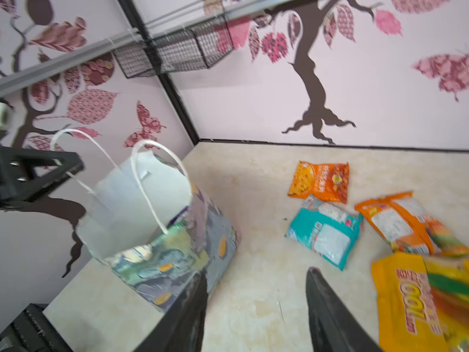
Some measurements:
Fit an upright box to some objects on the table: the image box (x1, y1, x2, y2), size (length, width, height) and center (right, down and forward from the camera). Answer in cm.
- teal snack packet: [285, 195, 363, 270]; [12.5, 11.3, 4.0]; [20.1, 11.2, 42.7] cm

